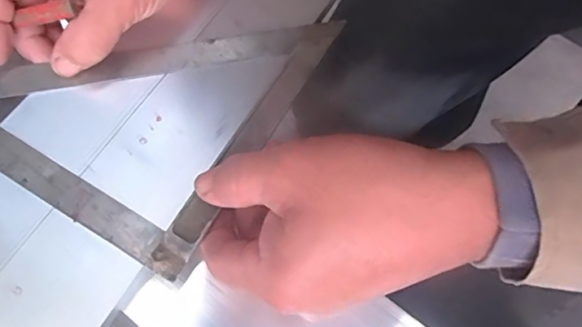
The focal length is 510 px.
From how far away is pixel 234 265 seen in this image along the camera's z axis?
0.814ft

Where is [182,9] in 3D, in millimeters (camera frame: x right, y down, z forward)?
(-74, -105, 336)

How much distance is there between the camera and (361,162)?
22.7 centimetres

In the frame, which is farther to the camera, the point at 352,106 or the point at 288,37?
the point at 352,106

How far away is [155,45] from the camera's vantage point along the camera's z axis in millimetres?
322

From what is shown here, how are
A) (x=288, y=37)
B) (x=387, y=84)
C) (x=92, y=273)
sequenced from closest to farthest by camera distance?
(x=92, y=273) → (x=288, y=37) → (x=387, y=84)

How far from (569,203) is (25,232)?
0.832 feet

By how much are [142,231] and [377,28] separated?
0.789 feet

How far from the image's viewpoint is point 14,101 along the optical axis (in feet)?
0.937

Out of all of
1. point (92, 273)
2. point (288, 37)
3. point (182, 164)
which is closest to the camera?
point (92, 273)

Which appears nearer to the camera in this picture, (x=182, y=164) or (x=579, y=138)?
(x=579, y=138)

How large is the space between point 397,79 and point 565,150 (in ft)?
0.601

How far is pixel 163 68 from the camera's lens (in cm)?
31.5

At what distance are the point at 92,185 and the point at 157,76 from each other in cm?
8.2

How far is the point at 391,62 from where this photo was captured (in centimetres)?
39.3

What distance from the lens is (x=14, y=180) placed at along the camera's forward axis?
0.266 meters

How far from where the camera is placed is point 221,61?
1.060 feet

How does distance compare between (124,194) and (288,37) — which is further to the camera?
(288,37)

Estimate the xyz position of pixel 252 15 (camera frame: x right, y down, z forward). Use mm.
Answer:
(-27, -102, 344)

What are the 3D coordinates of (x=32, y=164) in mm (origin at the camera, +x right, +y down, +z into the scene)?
(-146, 1, 271)

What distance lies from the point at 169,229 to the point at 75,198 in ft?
0.183

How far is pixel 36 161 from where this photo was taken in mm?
272

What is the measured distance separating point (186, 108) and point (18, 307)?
0.469ft
